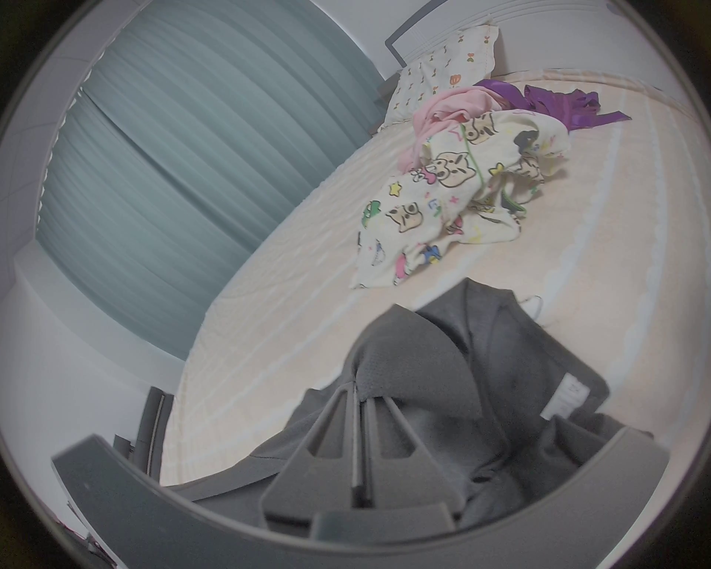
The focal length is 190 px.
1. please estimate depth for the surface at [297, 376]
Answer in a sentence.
The surface at [297, 376] sits 9.0 in from the camera.
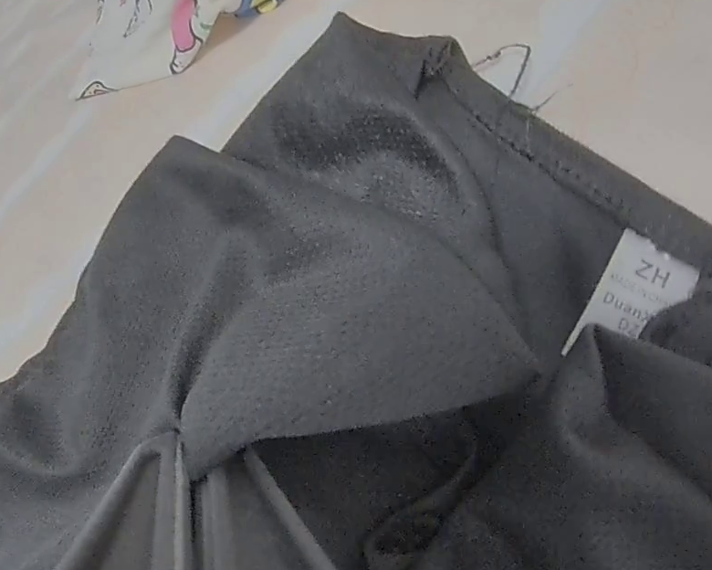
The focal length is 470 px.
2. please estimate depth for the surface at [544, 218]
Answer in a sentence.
The surface at [544, 218] sits 4.6 in from the camera.
